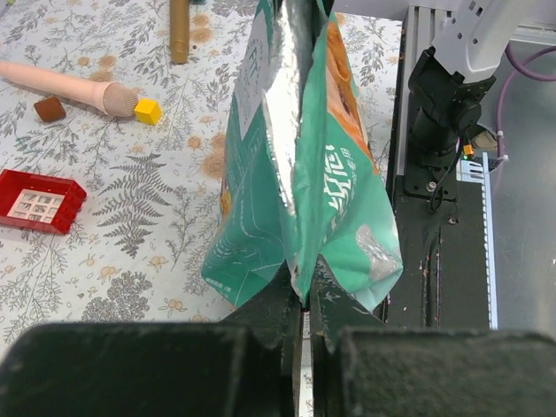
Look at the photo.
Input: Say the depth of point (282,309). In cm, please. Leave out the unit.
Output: 8.9
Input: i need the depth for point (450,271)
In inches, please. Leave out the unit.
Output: 17.6
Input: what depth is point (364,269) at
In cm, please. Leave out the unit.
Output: 21.1
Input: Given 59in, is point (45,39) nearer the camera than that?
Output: yes
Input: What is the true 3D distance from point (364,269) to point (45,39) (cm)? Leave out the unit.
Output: 73.0
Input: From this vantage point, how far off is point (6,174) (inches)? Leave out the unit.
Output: 20.3
